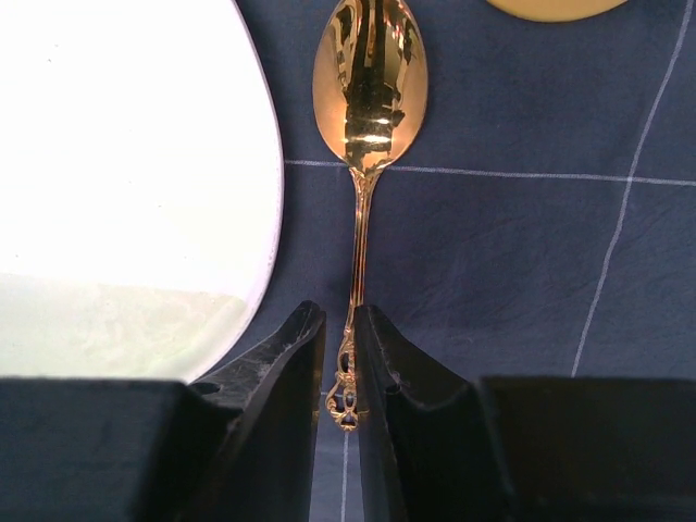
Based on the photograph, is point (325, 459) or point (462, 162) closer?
point (462, 162)

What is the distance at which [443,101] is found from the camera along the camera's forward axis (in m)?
0.134

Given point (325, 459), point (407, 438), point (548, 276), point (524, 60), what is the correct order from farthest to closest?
point (325, 459)
point (548, 276)
point (524, 60)
point (407, 438)

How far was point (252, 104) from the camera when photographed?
13.3cm

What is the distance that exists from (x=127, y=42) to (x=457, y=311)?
0.143m

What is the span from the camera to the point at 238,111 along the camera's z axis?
13.5cm

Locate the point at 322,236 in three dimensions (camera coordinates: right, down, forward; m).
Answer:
(-0.008, -0.008, 0.154)

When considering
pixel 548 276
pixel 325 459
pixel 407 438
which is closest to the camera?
pixel 407 438

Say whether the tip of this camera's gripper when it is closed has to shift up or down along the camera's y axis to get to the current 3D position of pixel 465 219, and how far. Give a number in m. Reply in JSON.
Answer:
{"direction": "up", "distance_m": 0.032}

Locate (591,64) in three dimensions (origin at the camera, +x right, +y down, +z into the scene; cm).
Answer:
(7.4, -5.8, 12.7)

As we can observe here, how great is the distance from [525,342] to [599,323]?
27mm

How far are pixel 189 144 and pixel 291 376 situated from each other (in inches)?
3.72

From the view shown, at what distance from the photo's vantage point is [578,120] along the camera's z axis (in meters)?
0.133

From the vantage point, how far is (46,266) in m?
0.163

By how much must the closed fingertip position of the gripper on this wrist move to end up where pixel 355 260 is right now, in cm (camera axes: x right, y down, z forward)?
(0.6, -1.8, 0.7)

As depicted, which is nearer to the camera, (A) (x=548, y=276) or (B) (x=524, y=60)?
(B) (x=524, y=60)

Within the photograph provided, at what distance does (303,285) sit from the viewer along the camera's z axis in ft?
0.531

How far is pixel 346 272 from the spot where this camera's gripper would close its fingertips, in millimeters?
16

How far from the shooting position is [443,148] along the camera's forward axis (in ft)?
0.457

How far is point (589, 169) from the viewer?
0.452ft

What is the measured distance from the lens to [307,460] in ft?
0.326

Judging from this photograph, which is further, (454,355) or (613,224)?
(454,355)

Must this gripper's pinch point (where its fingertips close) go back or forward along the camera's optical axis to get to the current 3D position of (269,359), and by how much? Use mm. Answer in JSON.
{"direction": "back", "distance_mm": 60}

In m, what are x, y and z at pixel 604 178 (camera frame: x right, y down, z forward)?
(0.085, -0.026, 0.139)

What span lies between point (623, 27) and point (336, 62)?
3.31 inches

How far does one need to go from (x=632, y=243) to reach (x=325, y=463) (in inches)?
6.11

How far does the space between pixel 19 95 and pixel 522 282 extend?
0.603 feet
